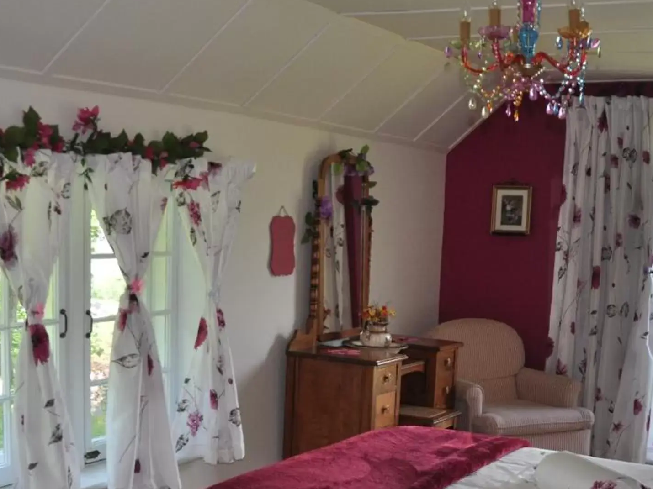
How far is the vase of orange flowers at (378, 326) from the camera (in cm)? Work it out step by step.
Opposite edges: (376, 304), (376, 347)
True size ≈ 22.9 cm
Size in the image = 347 − 304 = 43 px
Focal length ≈ 1020 px
Distance = focal length × true size ÷ size in the image = 1020 × 22.9 ÷ 43 = 543.2 cm
